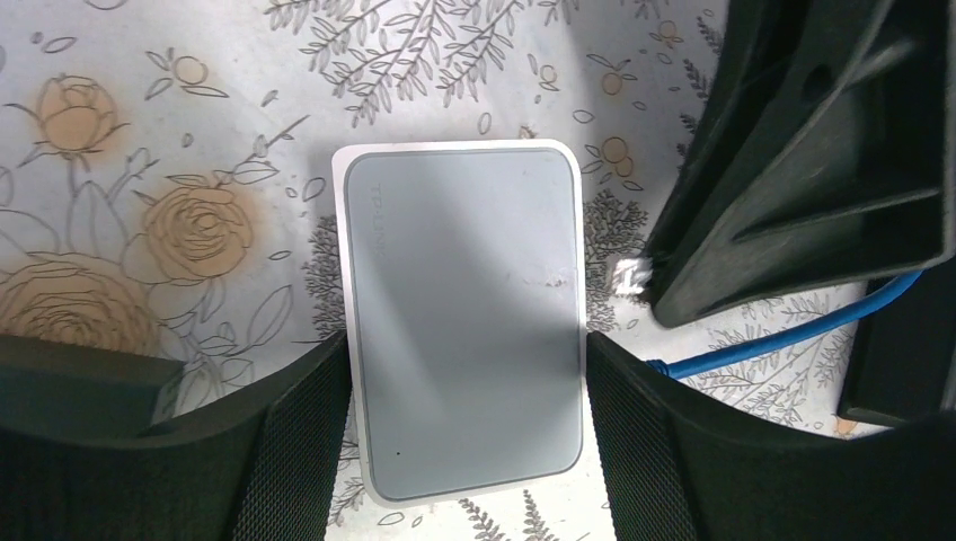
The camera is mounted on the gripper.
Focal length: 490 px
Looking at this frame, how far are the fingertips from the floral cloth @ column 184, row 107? ~4.1 in
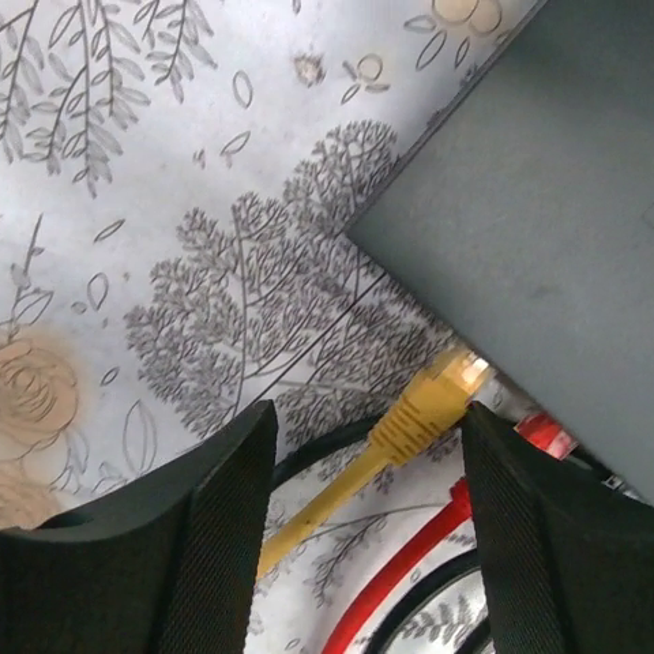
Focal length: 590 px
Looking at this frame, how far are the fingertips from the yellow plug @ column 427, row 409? ~0.7 in
